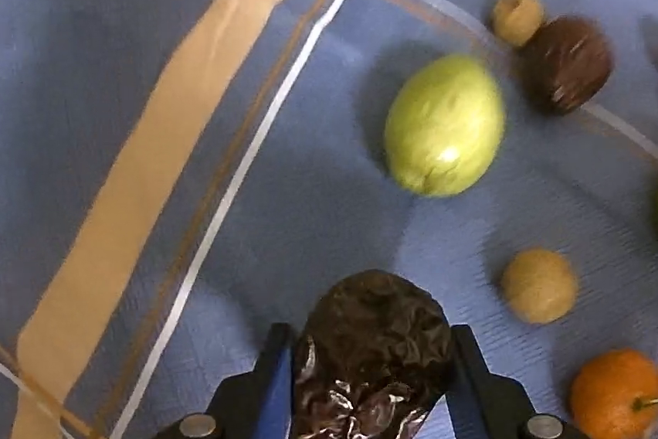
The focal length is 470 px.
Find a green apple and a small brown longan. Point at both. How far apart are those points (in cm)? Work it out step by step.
Green apple: at (444, 122), depth ≈ 14.7 cm
Small brown longan: at (517, 17), depth ≈ 18.3 cm
Difference in the image plane ≈ 6.8 cm
Depth difference = 18.3 − 14.7 = 3.6 cm
Straight-line distance = √(difference in the image plane² + depth difference²) = √(6.8² + 3.6²) = 7.7 cm
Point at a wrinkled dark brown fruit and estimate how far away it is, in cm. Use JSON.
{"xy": [371, 355], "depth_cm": 10.1}
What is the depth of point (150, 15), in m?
0.175
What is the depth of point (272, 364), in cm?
9.4
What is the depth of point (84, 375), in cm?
14.0
